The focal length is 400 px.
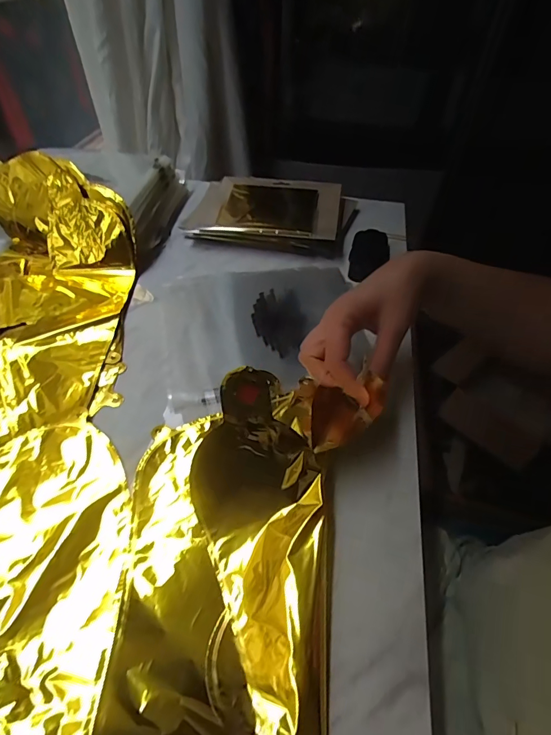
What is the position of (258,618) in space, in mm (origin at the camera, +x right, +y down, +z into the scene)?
(-11, 172, 272)

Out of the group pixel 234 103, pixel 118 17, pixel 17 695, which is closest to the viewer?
pixel 17 695

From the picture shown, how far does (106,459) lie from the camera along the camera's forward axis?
353 mm

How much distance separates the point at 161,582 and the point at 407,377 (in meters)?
0.292

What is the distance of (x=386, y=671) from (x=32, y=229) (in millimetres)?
619

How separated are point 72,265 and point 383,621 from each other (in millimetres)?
524

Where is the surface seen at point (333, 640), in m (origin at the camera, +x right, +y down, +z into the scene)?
(0.039, 0.184, 0.268)

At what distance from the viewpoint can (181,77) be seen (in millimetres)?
780

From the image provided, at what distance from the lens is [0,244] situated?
55.2 centimetres

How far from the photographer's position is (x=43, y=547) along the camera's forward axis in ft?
0.990

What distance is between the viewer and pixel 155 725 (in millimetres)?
238

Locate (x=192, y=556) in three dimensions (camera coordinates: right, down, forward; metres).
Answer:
(-0.064, 0.145, 0.304)

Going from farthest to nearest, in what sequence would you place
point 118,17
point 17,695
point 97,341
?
point 118,17 > point 97,341 > point 17,695

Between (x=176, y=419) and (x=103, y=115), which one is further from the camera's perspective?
(x=103, y=115)

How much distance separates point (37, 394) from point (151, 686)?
10.85 inches

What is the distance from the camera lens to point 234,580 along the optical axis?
29.1cm

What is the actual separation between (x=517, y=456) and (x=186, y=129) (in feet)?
3.198

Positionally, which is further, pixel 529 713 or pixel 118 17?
pixel 118 17

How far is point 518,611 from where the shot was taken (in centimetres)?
26.4

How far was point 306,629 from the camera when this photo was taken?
0.265m

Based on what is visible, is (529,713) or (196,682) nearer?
(529,713)

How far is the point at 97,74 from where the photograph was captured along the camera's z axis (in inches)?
29.06

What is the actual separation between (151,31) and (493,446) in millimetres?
1050
